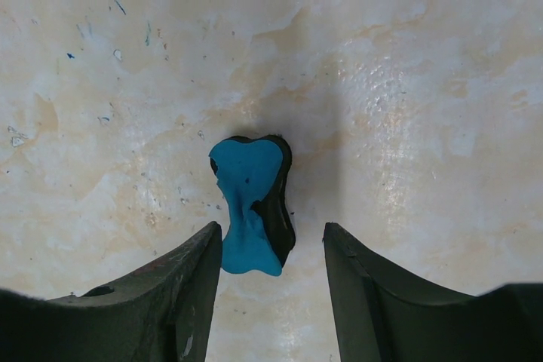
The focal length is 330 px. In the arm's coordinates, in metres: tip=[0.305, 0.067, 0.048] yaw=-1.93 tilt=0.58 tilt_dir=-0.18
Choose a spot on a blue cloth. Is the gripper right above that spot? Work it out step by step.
Blue cloth: pixel (249, 161)
Going straight down, the gripper lands at: (277, 219)
Offset right in the image ≈ -0.014 m
Offset up in the image ≈ 0.027 m
Image right, in the arm's axes = (cos(yaw), sin(yaw)) = (cos(-1.93), sin(-1.93)) = (-0.352, -0.936)
Image up, in the arm's axes = (-sin(yaw), cos(yaw)) = (0.936, -0.352)
Move = offset right · image right + offset up · image up = -0.014 · (-0.352, -0.936) + 0.027 · (0.936, -0.352) = (0.030, 0.004) m
Target = tip + move = (0.305, 0.067) + (0.030, 0.004) = (0.335, 0.071) m
Length of the move = √(0.030² + 0.004²) = 0.030 m
Lined up (within 0.02 m)? 0.030 ≥ 0.02, so no
